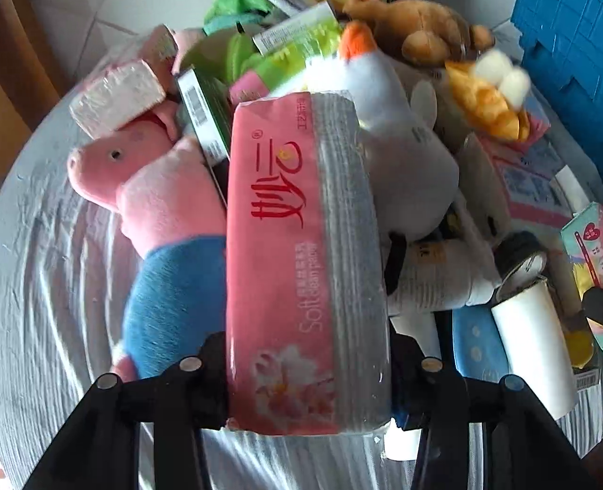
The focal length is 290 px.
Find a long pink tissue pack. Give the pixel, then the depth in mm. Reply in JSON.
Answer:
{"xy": [300, 256], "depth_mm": 81}

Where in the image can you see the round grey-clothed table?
(50, 294)

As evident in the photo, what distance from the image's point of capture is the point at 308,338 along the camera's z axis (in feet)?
0.244

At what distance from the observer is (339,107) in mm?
98

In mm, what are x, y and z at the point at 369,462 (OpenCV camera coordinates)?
(47, 155, 160)

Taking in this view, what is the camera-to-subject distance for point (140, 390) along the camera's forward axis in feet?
0.223

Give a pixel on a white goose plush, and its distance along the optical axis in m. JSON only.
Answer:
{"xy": [399, 152], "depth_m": 0.130}

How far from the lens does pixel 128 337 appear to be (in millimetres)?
126

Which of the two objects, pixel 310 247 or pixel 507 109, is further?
pixel 507 109

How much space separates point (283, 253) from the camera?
82 mm

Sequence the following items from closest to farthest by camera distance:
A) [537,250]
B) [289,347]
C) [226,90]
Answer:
[289,347] → [537,250] → [226,90]

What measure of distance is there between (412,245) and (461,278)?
34 millimetres

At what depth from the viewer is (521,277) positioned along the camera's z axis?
149 millimetres

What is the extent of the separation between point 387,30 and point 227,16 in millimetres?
246

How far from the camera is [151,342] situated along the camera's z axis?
12.1cm

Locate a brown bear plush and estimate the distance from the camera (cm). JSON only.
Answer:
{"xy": [418, 29], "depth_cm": 20.2}

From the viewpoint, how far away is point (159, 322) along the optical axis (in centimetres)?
12.5

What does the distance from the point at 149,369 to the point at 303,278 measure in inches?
3.76

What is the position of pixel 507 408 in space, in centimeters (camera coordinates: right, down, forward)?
(5.3, 4.3, 5.2)

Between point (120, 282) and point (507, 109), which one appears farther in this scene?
point (120, 282)

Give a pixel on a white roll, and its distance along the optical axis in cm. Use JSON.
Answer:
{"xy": [531, 341], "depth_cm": 13.6}

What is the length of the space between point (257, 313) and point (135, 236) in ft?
0.426
